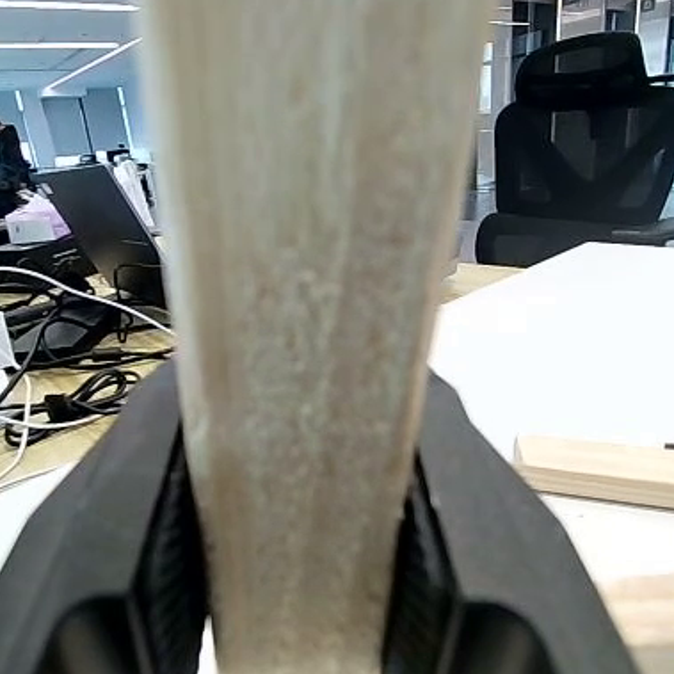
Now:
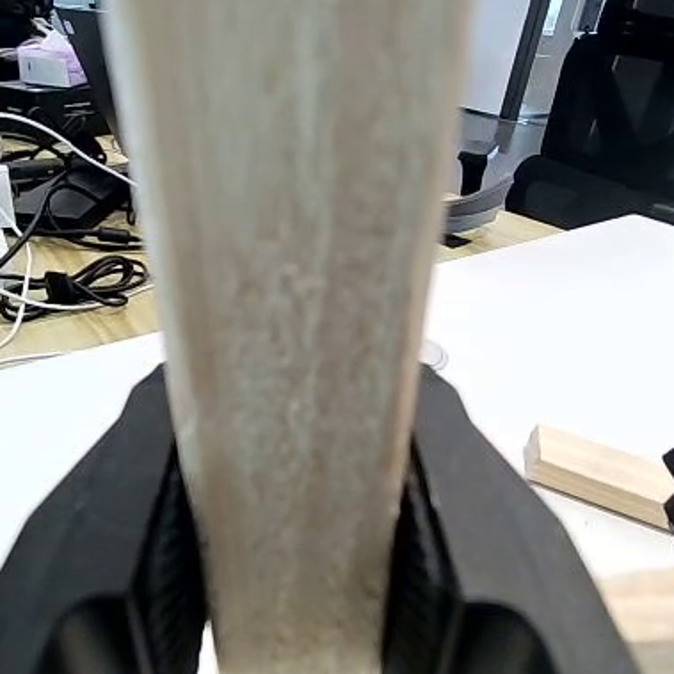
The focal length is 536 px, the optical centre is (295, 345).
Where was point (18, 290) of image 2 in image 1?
[21, 417]
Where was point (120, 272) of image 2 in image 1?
[114, 384]
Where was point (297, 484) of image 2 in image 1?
moved
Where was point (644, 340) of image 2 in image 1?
[615, 346]
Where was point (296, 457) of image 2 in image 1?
moved
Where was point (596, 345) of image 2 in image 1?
[569, 360]
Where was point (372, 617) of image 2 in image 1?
on the gripper
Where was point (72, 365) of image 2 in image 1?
hidden
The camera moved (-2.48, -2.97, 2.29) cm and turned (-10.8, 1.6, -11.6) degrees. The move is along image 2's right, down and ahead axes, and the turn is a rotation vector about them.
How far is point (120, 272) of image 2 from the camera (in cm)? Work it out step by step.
In image 1: (114, 384)
Lens distortion: small
Corrected for the turn = (114, 384) rotated by (10.8, -1.6, 11.6) degrees = (101, 244)
Disparity in y = 244 - 272 = -28 px
Pixels from centre = 244 - 345 = -101 px
Depth = (focal length · move down - pixels from centre · move ahead) / disparity = (536 · (-2.97) - (-101) · 2.29) / (-28) = (-1591.92 - (-231.29)) / (-28) = -1360.63 / (-28) = 48.6 cm
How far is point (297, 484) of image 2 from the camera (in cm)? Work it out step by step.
In image 1: it moved, so can't triangulate
Depth ≈ 5.8 cm
